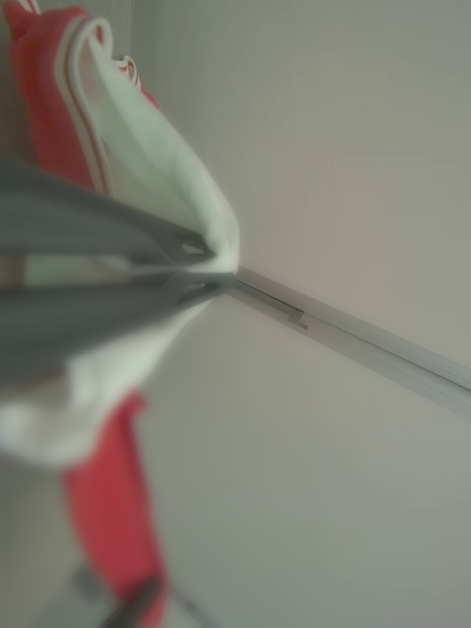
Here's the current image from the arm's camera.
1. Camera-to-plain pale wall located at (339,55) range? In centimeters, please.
About 33.1 cm.
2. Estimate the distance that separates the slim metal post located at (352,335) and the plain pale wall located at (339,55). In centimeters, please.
Somewhere around 35.4 cm.
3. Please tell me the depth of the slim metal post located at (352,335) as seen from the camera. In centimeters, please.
Approximately 45.1 cm.
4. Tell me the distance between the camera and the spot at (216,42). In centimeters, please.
About 39.3 cm.
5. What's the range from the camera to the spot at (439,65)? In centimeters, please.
Maybe 29.1 cm.
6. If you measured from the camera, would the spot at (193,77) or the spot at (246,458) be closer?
That's the spot at (193,77).
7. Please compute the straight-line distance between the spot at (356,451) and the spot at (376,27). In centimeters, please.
approx 56.3 cm
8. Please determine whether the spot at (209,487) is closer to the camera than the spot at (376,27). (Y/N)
N
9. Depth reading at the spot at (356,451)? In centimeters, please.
That's 51.1 cm.
